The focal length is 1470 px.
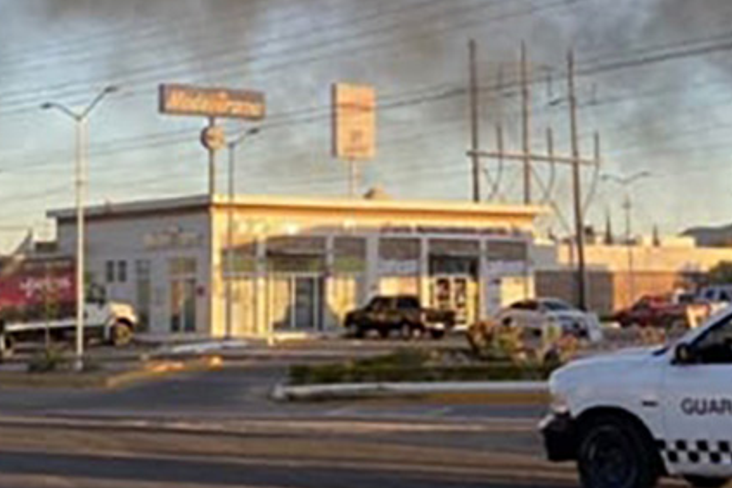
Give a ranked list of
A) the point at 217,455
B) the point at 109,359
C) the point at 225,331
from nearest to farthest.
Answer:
the point at 217,455 → the point at 109,359 → the point at 225,331

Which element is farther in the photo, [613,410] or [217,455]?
[217,455]

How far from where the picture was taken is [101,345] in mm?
48538

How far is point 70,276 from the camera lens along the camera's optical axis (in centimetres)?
4875

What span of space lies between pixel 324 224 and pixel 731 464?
46.5m

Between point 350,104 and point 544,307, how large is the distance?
23057 millimetres

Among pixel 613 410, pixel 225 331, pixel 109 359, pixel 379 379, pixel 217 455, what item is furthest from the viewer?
pixel 225 331

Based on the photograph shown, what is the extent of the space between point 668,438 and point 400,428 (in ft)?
26.2

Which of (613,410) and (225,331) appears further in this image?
(225,331)

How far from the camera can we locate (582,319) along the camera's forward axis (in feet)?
130

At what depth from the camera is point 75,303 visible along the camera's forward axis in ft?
155

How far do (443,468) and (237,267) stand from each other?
41.0 meters

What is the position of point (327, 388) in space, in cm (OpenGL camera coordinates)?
(-61, -233, -2368)

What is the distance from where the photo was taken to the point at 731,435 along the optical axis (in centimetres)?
988

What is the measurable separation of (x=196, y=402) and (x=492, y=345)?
591cm

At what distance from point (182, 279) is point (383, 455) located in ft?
134

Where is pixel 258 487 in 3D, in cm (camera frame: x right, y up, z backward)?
(-86, -197, -1191)

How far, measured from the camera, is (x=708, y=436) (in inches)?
394

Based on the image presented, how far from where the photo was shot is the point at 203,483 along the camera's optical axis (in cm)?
1219

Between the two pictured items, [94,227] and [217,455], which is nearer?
[217,455]

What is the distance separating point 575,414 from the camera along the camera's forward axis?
35.0 feet

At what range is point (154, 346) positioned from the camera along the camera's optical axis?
158ft

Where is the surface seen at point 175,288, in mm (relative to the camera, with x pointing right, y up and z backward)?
(-7134, -1659, -55361)
